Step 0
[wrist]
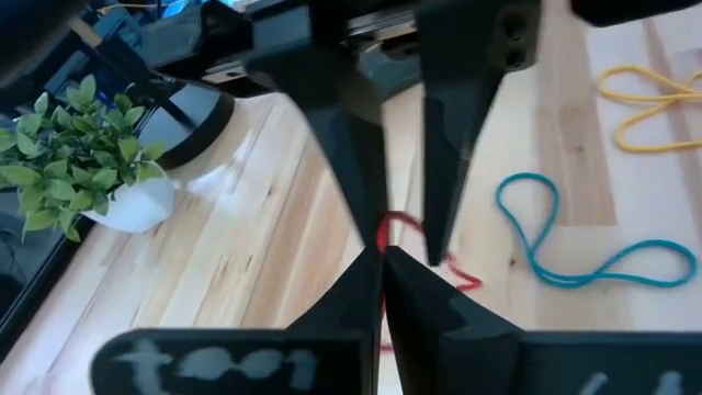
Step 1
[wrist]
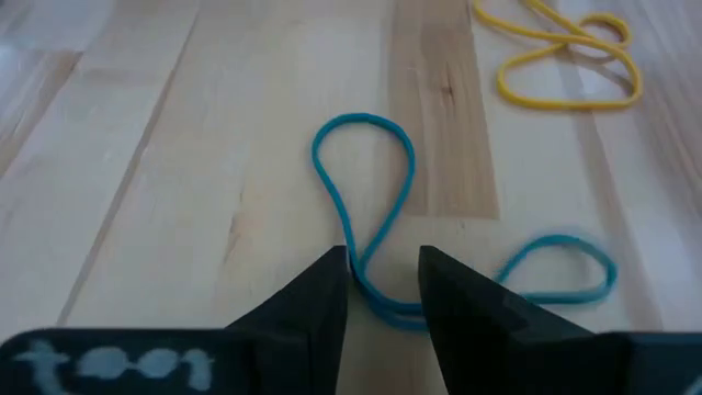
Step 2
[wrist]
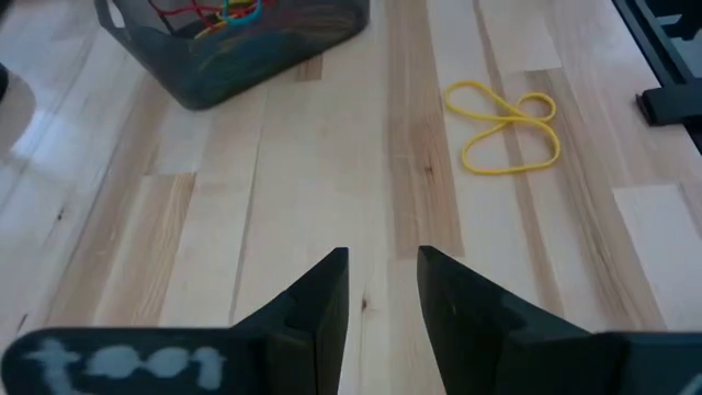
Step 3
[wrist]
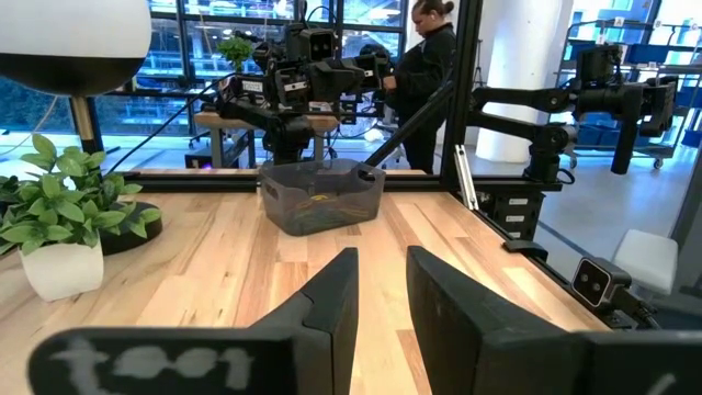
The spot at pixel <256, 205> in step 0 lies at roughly 14.1 in from the camera.
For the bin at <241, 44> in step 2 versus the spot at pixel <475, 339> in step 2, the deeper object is the bin at <241, 44> in step 2.
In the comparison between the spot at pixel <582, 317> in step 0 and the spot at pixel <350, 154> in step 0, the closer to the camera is the spot at pixel <350, 154> in step 0.
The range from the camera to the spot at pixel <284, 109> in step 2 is 10.9 in.
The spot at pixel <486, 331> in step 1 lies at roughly 2.6 in from the camera.
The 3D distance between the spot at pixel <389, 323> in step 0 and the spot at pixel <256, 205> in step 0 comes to 11.3 in.
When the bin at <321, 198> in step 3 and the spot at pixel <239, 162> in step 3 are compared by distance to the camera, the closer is the bin at <321, 198> in step 3.
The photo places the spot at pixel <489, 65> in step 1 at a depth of 6.2 in.
